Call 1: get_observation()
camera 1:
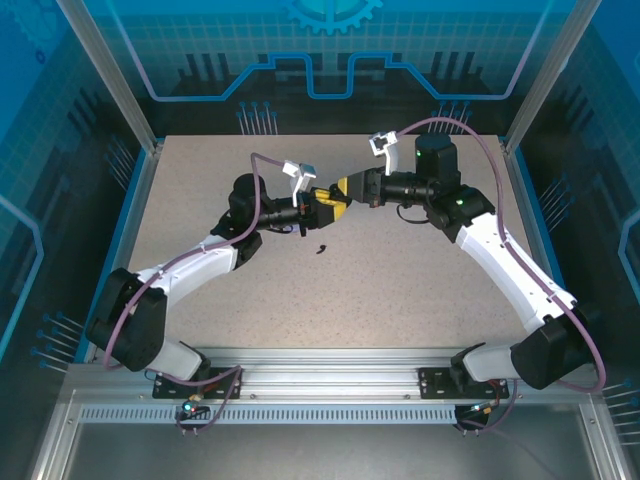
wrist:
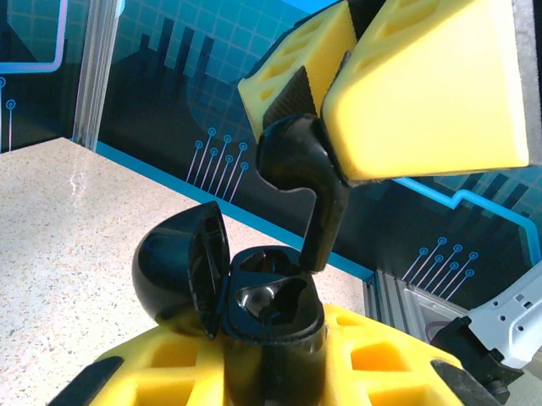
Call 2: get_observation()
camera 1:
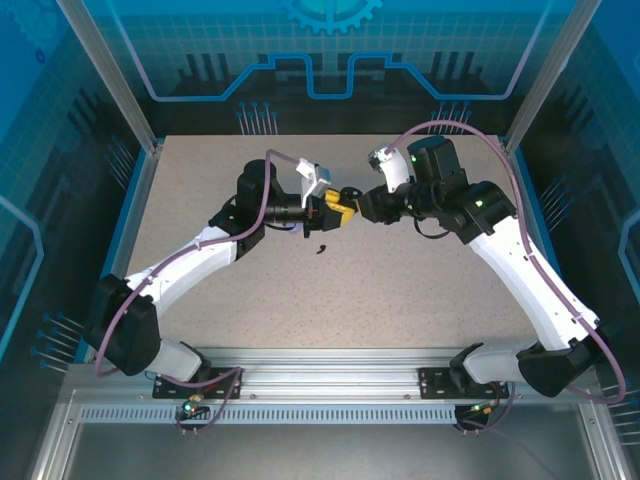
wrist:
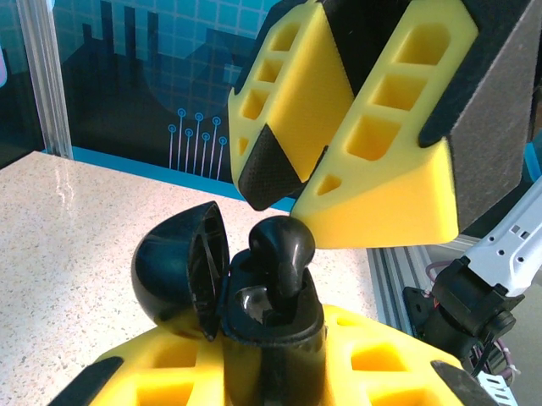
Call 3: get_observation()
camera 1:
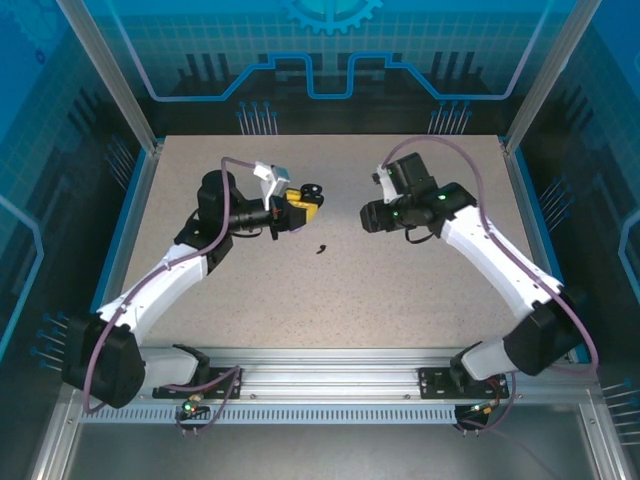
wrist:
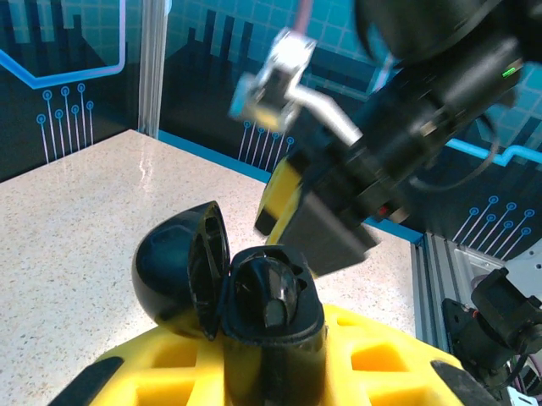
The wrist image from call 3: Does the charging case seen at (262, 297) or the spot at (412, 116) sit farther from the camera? The spot at (412, 116) is farther.
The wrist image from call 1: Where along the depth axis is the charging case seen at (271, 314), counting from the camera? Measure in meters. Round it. The depth is 0.07 m.
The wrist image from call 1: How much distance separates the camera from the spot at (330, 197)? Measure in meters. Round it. Looks like 0.06 m.
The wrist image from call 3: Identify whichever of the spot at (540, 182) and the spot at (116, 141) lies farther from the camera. I'd go with the spot at (116, 141).
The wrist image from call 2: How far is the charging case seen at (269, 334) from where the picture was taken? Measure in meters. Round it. Approximately 0.06 m.
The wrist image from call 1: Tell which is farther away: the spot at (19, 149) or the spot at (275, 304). Farther: the spot at (19, 149)
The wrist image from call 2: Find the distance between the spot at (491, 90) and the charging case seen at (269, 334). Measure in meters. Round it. About 0.06 m, straight-line.
